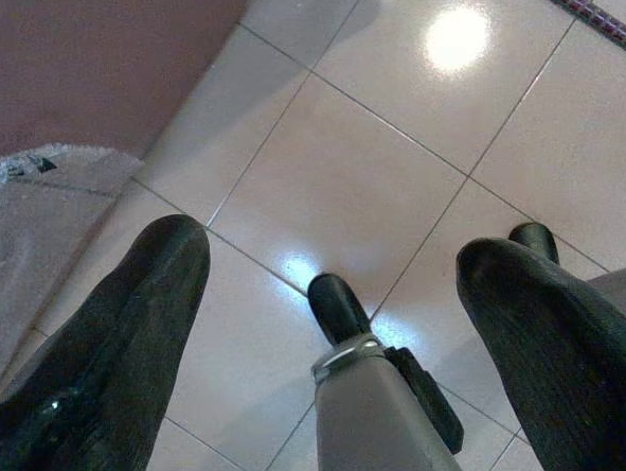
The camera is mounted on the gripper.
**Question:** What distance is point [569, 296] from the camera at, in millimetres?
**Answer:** The camera is 70 millimetres from point [569, 296].

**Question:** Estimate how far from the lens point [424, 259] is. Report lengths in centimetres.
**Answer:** Roughly 65.4 centimetres from the viewpoint.

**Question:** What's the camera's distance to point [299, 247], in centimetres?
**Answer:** Point [299, 247] sits about 66.3 centimetres away.

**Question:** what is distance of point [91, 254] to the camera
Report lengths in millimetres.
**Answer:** I'd estimate 674 millimetres.

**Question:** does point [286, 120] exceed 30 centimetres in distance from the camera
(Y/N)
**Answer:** Y

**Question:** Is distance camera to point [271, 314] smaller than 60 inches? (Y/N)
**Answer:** Y

